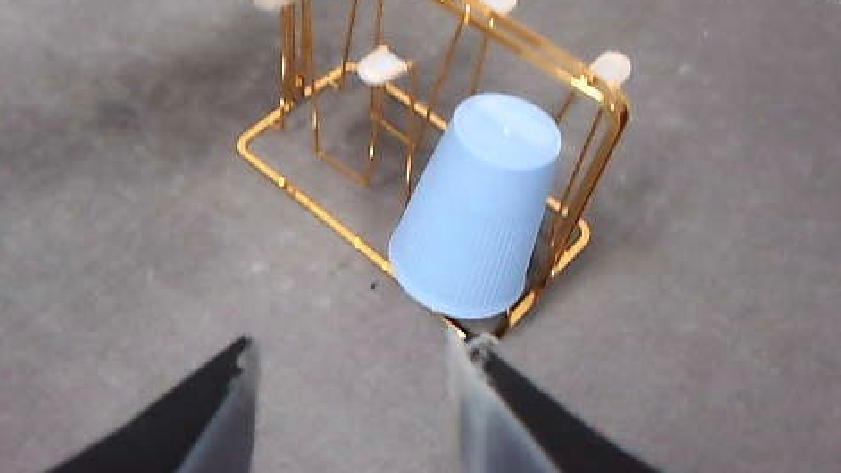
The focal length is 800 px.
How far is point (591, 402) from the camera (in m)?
0.475
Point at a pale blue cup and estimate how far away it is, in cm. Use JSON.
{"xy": [459, 248], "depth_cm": 42.1}
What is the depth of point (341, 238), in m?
0.527
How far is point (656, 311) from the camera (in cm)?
51.7
